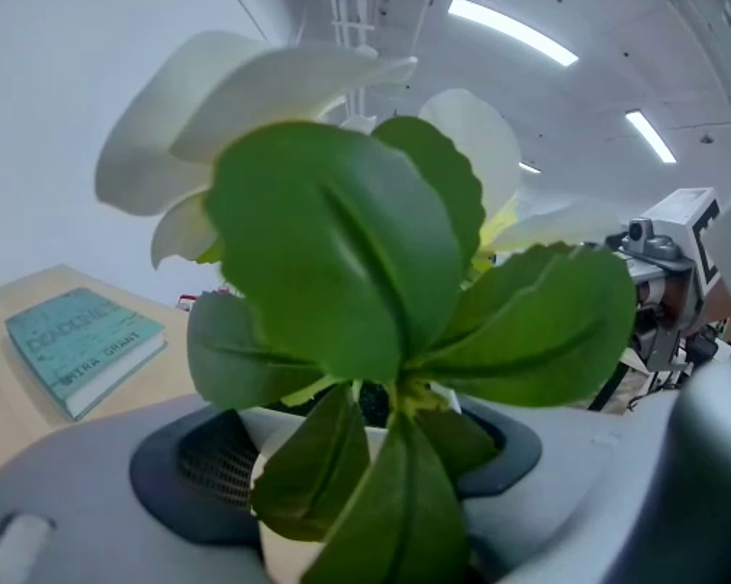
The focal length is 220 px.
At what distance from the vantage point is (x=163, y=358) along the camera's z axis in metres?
0.21

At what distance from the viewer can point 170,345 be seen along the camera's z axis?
234 millimetres

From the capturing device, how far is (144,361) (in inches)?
7.40

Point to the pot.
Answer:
(306, 551)

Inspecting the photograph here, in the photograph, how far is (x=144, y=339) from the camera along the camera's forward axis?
0.19m

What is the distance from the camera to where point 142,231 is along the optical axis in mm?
575
